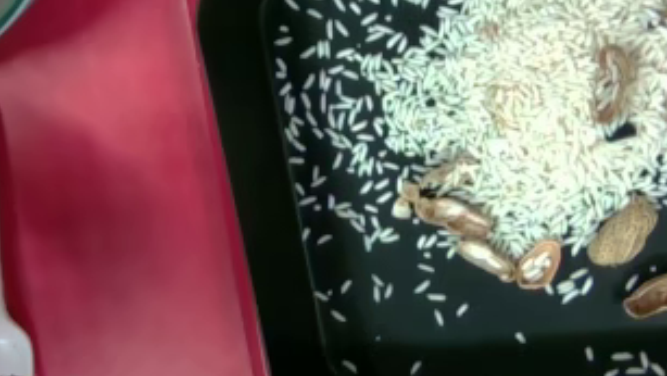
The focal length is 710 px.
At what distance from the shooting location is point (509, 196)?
25.7 centimetres

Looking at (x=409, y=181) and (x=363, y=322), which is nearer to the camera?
(x=409, y=181)

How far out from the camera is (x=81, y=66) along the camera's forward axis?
0.912 feet

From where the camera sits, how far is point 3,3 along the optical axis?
24.3cm

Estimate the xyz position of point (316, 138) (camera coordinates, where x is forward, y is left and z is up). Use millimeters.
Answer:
(267, 7, 19)

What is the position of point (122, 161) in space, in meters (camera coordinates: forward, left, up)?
(0.285, 0.088, 0.011)

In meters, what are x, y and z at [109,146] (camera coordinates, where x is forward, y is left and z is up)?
(0.285, 0.093, 0.017)

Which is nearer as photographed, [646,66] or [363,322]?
[646,66]

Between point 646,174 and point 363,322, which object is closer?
point 646,174

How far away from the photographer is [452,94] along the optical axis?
0.252 meters

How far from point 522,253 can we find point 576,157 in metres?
0.039

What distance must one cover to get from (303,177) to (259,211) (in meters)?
0.028

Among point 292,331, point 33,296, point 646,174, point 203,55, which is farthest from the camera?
point 33,296

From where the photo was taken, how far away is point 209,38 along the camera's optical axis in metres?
0.227

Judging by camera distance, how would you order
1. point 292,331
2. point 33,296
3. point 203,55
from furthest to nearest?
1. point 33,296
2. point 292,331
3. point 203,55

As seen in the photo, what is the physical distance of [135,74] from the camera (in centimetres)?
27.4

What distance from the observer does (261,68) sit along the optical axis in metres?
0.258

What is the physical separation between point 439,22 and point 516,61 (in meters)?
0.029

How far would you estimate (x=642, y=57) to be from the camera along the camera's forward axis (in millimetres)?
232

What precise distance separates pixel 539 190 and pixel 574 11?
61 mm

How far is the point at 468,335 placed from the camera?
0.276m

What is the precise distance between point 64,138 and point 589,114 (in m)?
0.203

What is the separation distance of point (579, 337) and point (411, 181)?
8.2 centimetres
